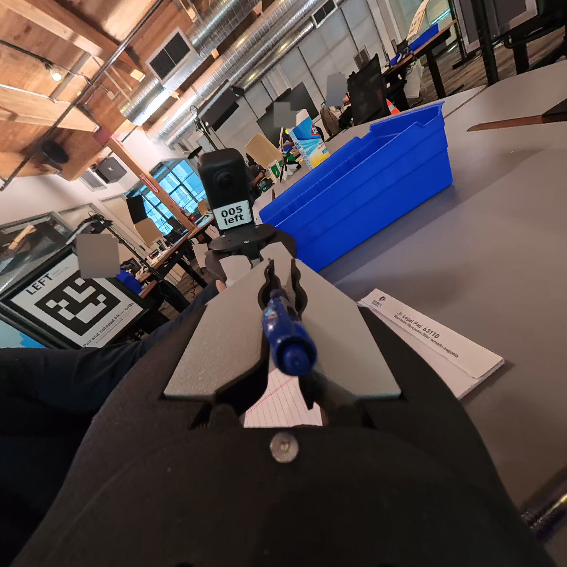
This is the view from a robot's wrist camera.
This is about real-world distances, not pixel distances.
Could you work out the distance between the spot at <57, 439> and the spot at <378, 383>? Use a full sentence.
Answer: The spot at <57, 439> and the spot at <378, 383> are 479 mm apart.
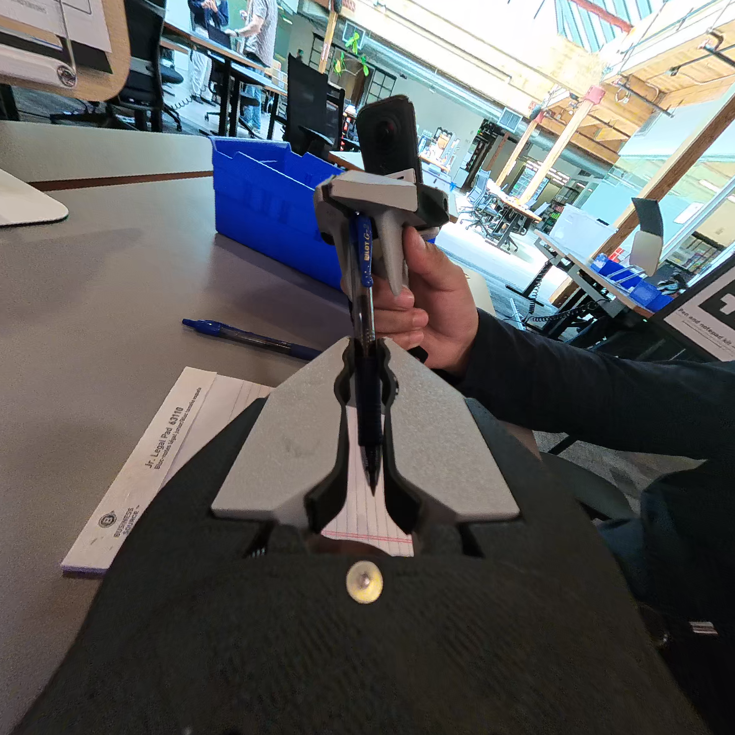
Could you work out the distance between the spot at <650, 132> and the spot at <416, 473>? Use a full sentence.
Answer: The spot at <650, 132> and the spot at <416, 473> are 7686 mm apart.
